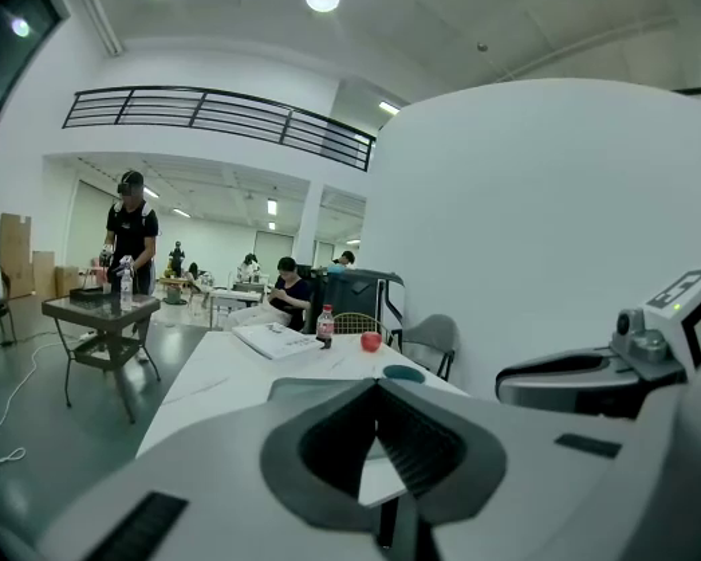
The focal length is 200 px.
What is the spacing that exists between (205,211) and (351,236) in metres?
4.227

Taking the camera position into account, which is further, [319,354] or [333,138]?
[333,138]

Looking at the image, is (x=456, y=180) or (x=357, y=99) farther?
(x=357, y=99)

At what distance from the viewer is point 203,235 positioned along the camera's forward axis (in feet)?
16.629

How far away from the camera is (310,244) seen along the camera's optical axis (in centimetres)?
298.6

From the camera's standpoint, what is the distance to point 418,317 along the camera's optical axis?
178.2cm

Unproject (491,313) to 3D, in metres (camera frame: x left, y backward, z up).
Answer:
(-0.934, -1.159, -0.222)

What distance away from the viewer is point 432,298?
1667 mm

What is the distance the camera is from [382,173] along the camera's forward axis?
280.6 centimetres

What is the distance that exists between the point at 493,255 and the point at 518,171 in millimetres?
638

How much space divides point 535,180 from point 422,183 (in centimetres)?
118.2

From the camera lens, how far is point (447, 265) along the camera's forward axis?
1.569m

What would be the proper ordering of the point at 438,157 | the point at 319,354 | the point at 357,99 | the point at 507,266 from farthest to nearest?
1. the point at 357,99
2. the point at 438,157
3. the point at 507,266
4. the point at 319,354

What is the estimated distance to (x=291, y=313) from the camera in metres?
1.902

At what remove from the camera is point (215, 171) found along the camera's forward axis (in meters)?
2.939

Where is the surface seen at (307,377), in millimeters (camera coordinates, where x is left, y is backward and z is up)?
(117, -509, -258)

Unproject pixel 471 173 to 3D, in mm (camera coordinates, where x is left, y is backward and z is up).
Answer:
(-989, -1402, 900)

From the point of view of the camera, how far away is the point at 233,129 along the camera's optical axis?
99.70 inches

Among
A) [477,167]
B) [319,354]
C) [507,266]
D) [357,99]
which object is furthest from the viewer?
[357,99]

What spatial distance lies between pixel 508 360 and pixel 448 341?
0.440 meters

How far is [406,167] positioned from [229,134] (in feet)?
8.578

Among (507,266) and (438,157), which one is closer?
(507,266)

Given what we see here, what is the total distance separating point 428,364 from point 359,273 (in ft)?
3.257
